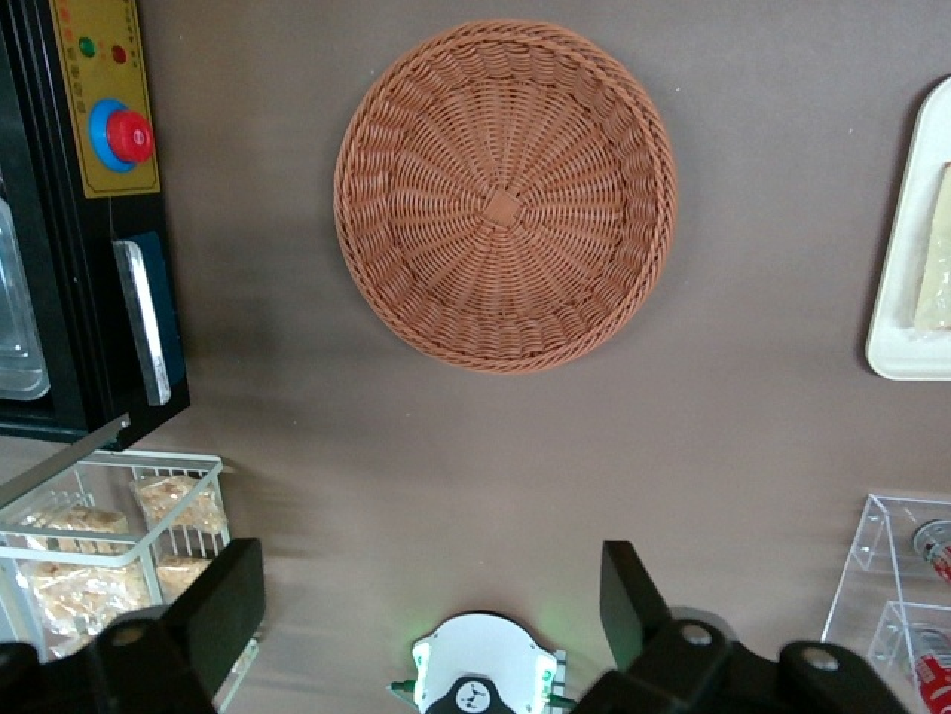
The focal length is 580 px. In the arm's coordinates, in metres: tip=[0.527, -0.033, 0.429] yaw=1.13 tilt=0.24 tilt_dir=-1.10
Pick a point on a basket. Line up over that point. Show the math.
Basket: pixel (507, 185)
Spot straight below the gripper: (527, 269)
Gap right in the picture ≈ -0.019 m
Gap up in the picture ≈ 0.077 m
Picture right, in the arm's axes = (cos(yaw), sin(yaw)) = (cos(1.13), sin(1.13)) = (0.427, 0.904)
Picture up, in the arm's axes = (-sin(yaw), cos(yaw)) = (-0.904, 0.427)
Move = gap right × picture right + gap up × picture up = -0.019 × (0.427, 0.904) + 0.077 × (-0.904, 0.427) = (-0.078, 0.016) m
New position = tip + move = (0.527, -0.033) + (-0.078, 0.016) = (0.449, -0.017) m
Distance to move = √((-0.078)² + 0.016²) = 0.080 m
Lined up already (within 0.02 m)? 0.080 ≥ 0.02, so no
